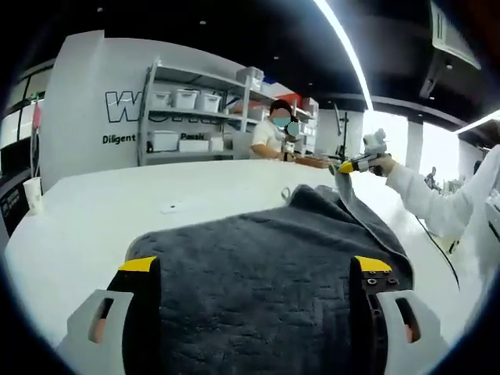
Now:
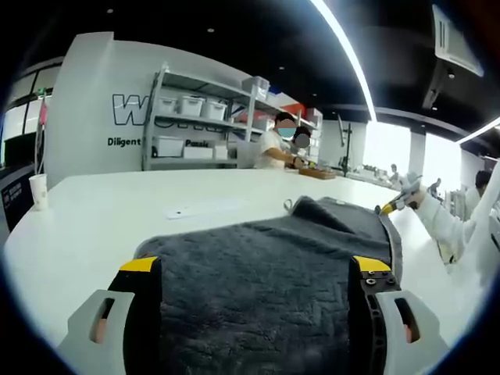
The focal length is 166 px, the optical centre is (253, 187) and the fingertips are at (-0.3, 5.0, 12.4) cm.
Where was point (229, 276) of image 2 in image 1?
[224, 273]
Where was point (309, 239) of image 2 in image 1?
[309, 230]
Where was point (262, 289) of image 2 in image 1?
[259, 286]
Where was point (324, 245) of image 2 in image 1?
[325, 236]
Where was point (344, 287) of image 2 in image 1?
[346, 282]
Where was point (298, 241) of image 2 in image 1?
[298, 232]
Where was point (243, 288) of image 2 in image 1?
[239, 286]
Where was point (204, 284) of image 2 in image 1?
[198, 282]
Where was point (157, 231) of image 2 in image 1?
[151, 226]
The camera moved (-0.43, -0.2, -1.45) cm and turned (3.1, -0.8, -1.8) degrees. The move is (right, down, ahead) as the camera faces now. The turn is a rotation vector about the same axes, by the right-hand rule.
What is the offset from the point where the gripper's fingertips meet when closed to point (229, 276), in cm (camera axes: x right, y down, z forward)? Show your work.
Match in image 1: (224, 273)
Lens distortion: too large to triangulate
Depth ≈ 17.4 cm
Right of the camera ≈ -2.8 cm
Down from the camera ≈ 10.6 cm
From the fingertips = (right, down, depth) - fingertips = (-2.8, 10.6, 17.4) - (-0.3, 5.0, 12.4) = (-2.5, 5.6, 5.0) cm
Would closing now pinch that exact spot? no
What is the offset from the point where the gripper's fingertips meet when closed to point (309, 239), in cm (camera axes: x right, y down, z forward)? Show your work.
Match in image 1: (309, 230)
Lens distortion: small
Without the rotation = (309, 230) rotated by (-3.1, 0.8, 1.8) degrees = (311, 242)
Disparity in y = 242 - 239 = 3 px, too small to triangulate
Depth ≈ 27.1 cm
Right of the camera ≈ 10.0 cm
Down from the camera ≈ 9.2 cm
From the fingertips = (right, down, depth) - fingertips = (10.0, 9.2, 27.1) - (-0.3, 5.0, 12.4) = (10.3, 4.2, 14.7) cm
Would closing now pinch that exact spot? no
